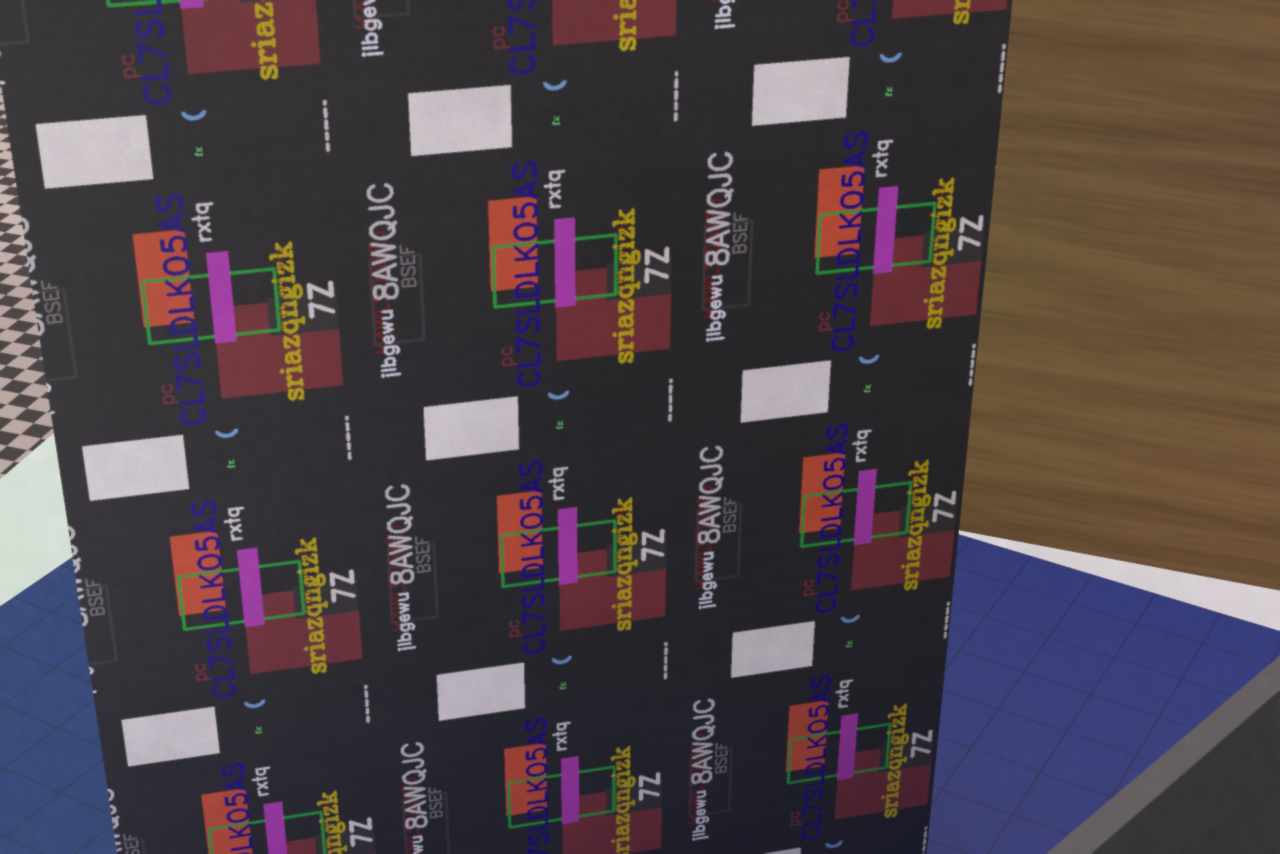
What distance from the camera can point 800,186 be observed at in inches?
17.38

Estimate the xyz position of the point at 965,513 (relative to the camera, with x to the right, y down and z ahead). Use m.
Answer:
(0.158, 0.042, 1.028)

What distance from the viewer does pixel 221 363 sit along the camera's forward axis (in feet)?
1.41

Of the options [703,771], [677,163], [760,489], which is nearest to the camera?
[677,163]

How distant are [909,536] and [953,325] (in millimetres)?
55

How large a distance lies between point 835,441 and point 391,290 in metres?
0.11

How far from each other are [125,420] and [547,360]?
87 mm

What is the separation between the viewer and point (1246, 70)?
0.88m

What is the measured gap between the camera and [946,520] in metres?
0.49

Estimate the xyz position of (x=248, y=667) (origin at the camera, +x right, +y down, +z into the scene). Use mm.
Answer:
(-86, 53, 467)

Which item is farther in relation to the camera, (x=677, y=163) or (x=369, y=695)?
(x=369, y=695)

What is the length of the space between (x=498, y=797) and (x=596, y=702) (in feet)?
0.11

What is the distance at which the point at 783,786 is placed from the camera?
1.717 ft

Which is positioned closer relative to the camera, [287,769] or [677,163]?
[677,163]

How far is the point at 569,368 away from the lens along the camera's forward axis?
449 mm

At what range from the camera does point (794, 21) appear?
1.387 feet

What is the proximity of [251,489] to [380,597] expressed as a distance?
0.04m

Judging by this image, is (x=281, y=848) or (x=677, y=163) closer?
(x=677, y=163)

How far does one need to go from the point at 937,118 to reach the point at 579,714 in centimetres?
16.2

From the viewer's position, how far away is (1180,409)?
964mm

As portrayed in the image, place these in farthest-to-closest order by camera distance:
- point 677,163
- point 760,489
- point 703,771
point 703,771, point 760,489, point 677,163

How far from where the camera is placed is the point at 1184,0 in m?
0.88

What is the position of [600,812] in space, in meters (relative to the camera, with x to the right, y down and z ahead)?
(-0.010, 0.093, 0.513)
